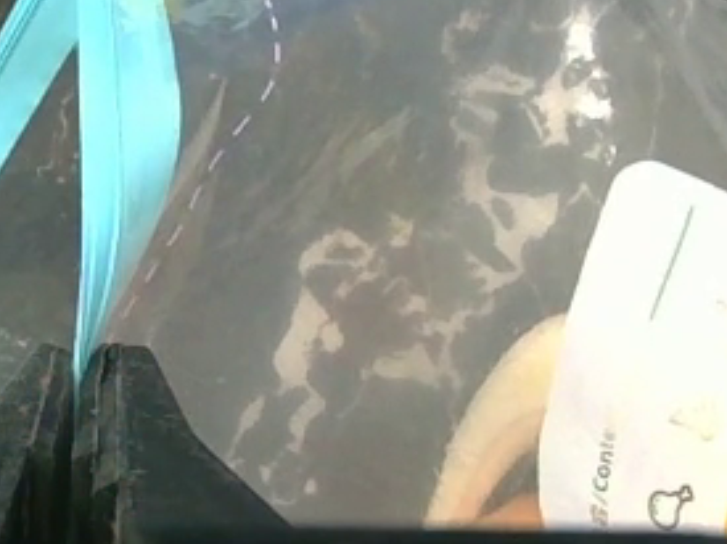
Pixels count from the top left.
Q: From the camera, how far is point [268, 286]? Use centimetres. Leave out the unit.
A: 33.5
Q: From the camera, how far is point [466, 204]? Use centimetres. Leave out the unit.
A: 32.8
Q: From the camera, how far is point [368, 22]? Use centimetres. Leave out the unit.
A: 33.4
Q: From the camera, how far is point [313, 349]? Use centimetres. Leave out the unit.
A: 33.3
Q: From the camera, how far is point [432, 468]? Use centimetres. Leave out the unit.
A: 32.2
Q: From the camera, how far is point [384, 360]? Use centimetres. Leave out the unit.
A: 32.9
